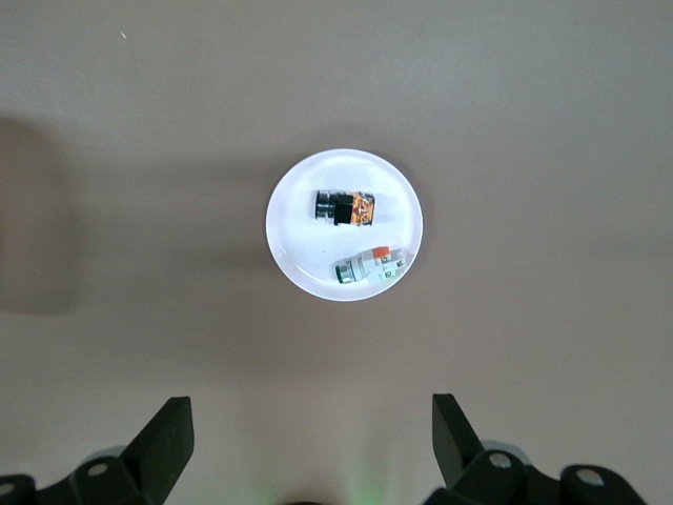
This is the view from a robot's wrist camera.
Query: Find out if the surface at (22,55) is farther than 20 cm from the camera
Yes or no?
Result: yes
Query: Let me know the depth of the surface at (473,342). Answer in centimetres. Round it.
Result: ~54 cm
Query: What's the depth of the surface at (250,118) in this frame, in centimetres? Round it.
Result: ~46 cm
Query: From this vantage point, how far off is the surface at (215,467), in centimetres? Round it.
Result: ~62 cm
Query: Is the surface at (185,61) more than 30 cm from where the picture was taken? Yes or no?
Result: yes
